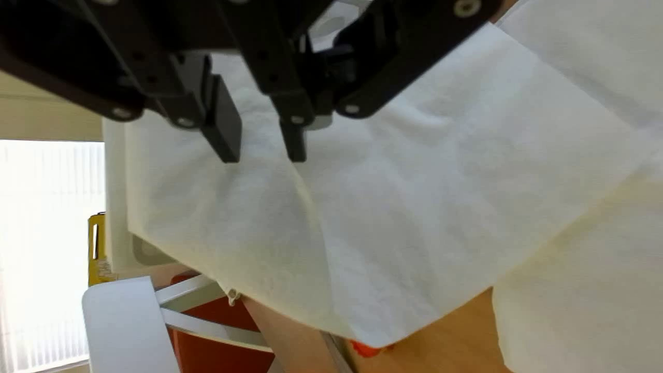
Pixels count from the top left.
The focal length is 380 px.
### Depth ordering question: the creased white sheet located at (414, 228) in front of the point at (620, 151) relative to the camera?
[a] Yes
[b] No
b

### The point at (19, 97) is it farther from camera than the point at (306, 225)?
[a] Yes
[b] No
a

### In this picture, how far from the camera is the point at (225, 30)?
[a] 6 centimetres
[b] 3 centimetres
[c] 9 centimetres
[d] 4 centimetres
c

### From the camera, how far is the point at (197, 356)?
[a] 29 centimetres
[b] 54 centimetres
b

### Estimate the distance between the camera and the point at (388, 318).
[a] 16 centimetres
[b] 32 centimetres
a

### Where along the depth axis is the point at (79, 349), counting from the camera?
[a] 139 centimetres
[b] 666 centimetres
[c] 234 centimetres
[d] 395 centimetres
a

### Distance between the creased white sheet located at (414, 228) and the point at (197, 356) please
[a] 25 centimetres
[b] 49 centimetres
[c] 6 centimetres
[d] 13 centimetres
b

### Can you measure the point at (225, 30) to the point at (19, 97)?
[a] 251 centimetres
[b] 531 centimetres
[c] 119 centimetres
c

